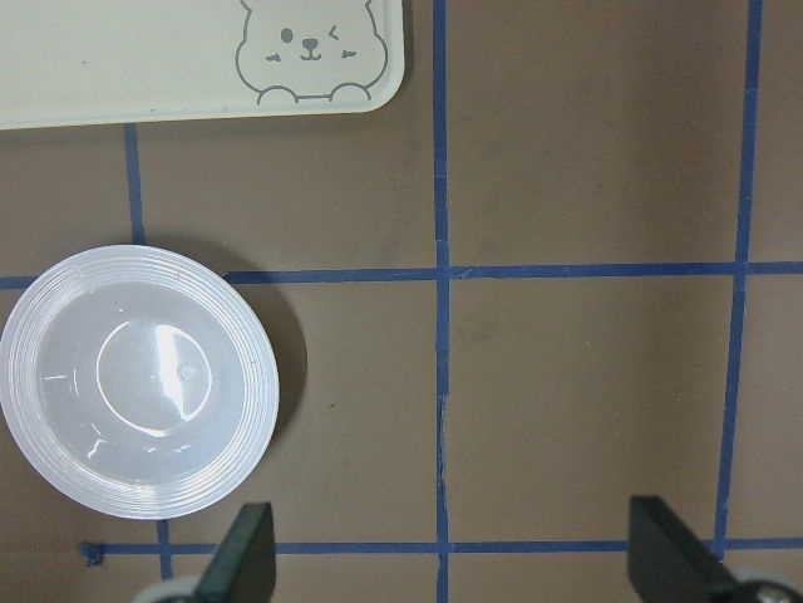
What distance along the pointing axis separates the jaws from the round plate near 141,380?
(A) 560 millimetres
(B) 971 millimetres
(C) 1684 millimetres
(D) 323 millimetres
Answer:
D
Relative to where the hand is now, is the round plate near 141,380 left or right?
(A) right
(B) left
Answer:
B
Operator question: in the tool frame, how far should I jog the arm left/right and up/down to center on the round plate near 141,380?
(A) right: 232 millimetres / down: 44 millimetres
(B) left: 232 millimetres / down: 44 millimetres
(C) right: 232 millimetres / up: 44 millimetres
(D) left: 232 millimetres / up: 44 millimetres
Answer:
B
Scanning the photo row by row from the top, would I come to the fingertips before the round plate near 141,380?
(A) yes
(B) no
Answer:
B
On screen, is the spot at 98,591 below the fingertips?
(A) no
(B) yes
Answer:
B
